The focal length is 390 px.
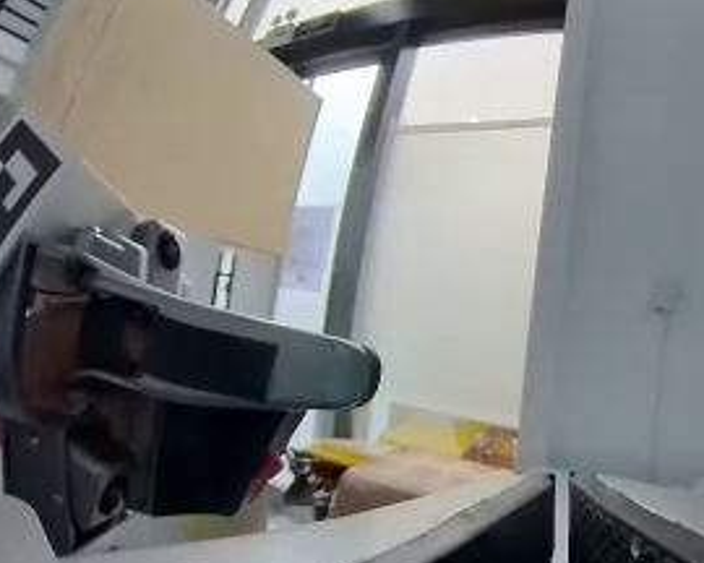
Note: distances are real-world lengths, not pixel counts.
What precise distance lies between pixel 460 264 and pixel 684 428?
1.03 metres

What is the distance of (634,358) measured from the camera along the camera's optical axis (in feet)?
2.70

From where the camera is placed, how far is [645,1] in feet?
2.98

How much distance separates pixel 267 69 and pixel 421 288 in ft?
3.33

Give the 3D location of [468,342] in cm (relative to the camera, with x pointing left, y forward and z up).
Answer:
(-42.7, 147.6, -23.8)

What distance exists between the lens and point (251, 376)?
0.464 ft

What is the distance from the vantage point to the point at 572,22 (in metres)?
1.07

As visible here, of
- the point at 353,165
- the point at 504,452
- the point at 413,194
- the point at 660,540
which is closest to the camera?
the point at 660,540

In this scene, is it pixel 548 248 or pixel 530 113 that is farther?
pixel 530 113

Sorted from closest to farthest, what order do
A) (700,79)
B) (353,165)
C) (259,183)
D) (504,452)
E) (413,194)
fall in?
1. (700,79)
2. (504,452)
3. (259,183)
4. (413,194)
5. (353,165)

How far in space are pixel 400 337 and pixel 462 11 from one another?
5.096 ft

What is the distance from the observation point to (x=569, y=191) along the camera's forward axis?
3.252 feet

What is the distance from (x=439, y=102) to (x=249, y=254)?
1.06m

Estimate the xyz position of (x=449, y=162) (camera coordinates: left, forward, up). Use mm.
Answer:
(-391, 1663, 517)

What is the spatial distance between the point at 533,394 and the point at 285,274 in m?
1.49

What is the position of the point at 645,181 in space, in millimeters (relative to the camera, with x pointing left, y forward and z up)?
(-773, 856, 297)

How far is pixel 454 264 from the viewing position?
5.121 ft

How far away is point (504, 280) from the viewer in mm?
1406

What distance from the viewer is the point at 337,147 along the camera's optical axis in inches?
82.59

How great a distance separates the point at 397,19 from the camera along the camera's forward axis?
6.326 feet

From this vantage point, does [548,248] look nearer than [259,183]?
Yes

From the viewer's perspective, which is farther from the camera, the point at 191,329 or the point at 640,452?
the point at 640,452

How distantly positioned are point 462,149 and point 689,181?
1.00 metres
